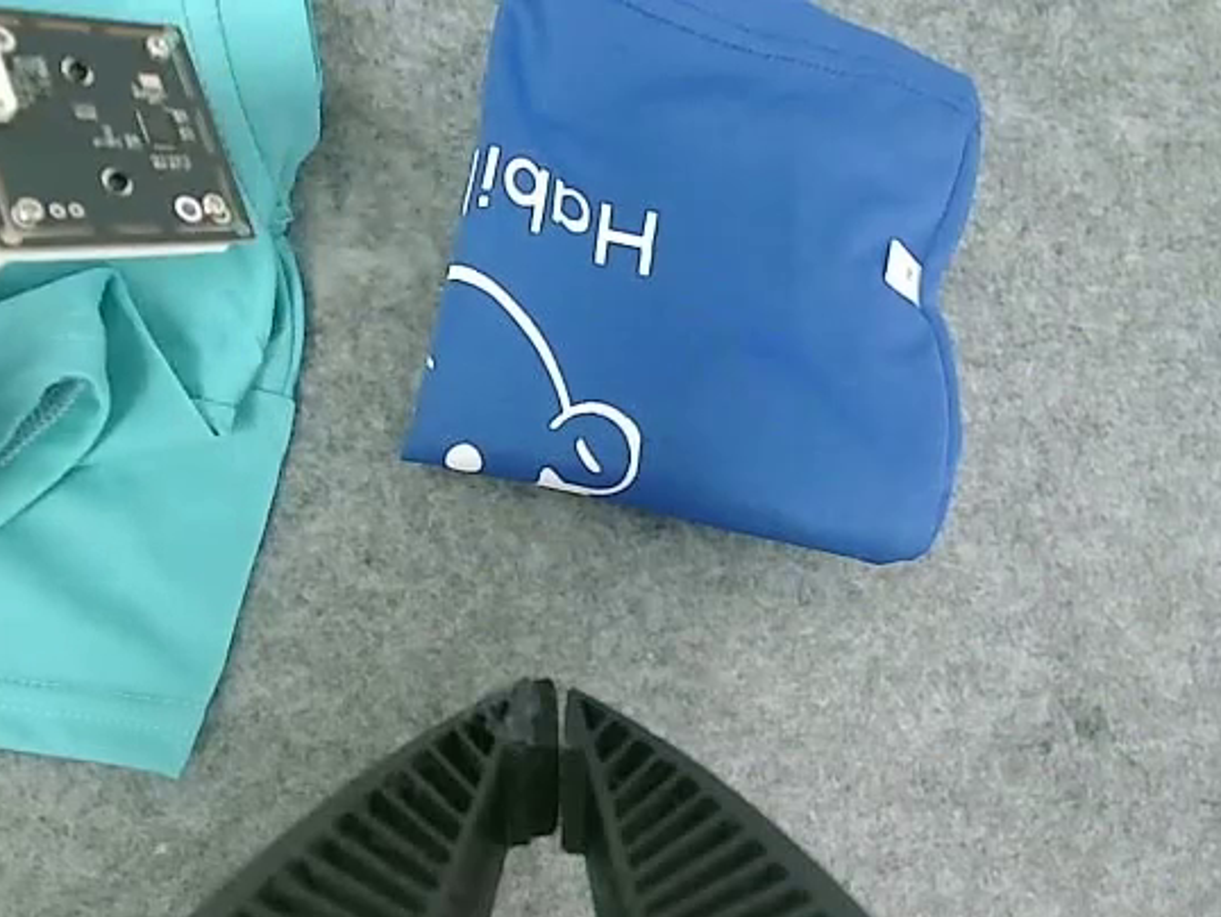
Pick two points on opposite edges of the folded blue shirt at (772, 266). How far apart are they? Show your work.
Actual size ≈ 14.3 cm
Opposite edges: (464, 201), (939, 302)
Apparent size = √((939 − 464)² + (302 − 201)²) = 486 px
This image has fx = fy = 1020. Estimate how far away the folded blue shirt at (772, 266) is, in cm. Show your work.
Distance from the camera = focal length × actual size ÷ apparent size = 1020 × 14.3 ÷ 486 = 30.0 cm
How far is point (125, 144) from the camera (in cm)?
15.5
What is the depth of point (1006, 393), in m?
0.346
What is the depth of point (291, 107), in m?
0.254
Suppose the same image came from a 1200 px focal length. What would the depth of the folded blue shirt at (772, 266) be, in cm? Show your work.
Distance from the camera = focal length × actual size ÷ apparent size = 1200 × 14.3 ÷ 486 = 35.3 cm
